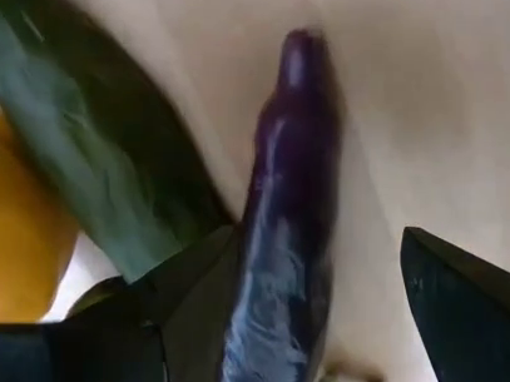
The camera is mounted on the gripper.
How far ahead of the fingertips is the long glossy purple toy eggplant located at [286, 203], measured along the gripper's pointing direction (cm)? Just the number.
2.0
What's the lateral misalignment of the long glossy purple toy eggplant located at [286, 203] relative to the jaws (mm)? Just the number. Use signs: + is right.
-10
